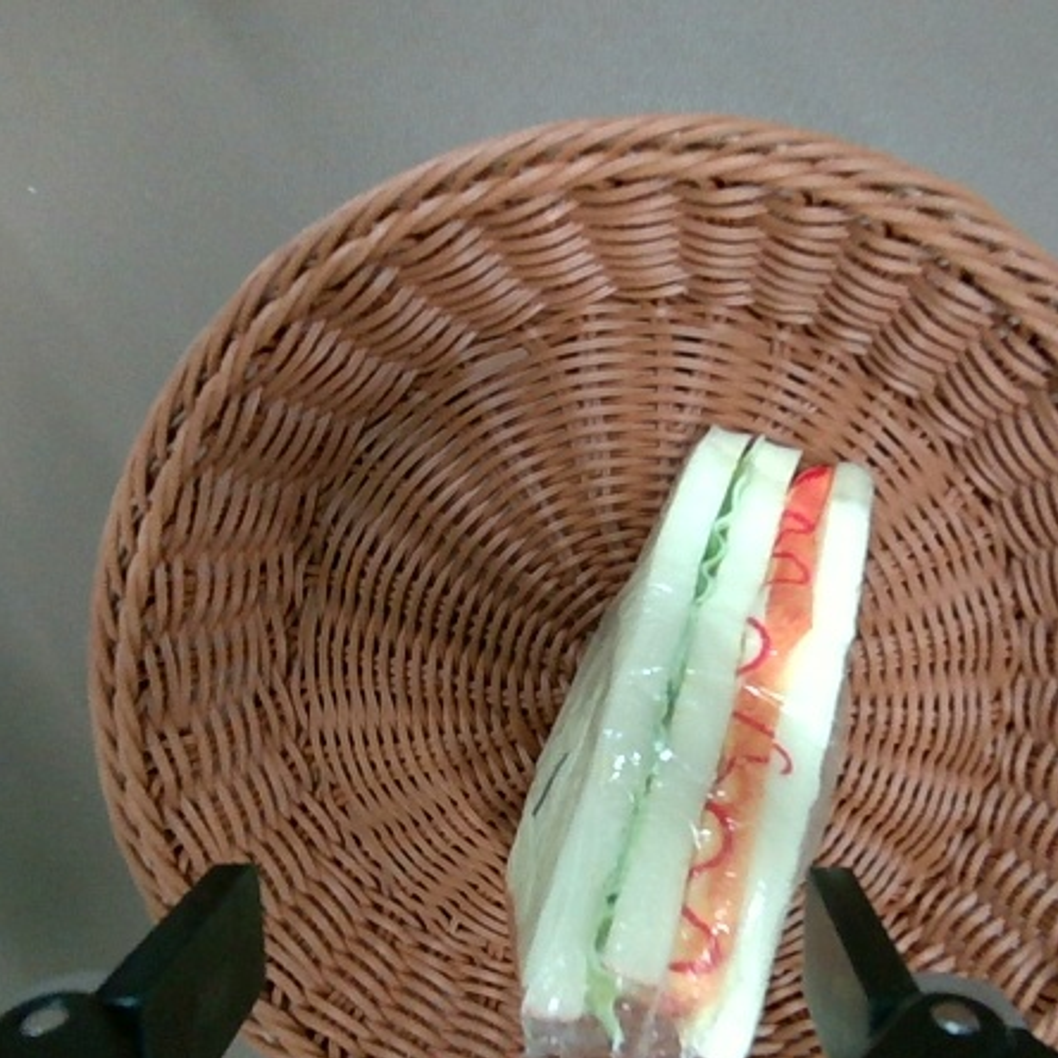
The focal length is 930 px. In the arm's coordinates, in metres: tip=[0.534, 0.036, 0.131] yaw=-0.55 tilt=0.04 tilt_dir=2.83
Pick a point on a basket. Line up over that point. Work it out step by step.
Basket: pixel (403, 465)
Going straight down, the gripper lands at: (555, 814)
Gap right in the picture ~ -0.052 m
Gap up in the picture ~ 0.067 m
Picture right, in the arm's axes = (cos(yaw), sin(yaw)) = (cos(-0.55), sin(-0.55)) = (0.853, -0.523)
Picture up, in the arm's axes = (-sin(yaw), cos(yaw)) = (0.523, 0.853)
Move = gap right * picture right + gap up * picture up = -0.052 * (0.853, -0.523) + 0.067 * (0.523, 0.853) = (-0.009, 0.084) m
Goal = tip + move = (0.534, 0.036) + (-0.009, 0.084) = (0.525, 0.120) m
Length of the move = sqrt((-0.009)**2 + 0.084**2) = 0.084 m
Lined up before moving (within 0.02 m)? 0.084 >= 0.02, so no
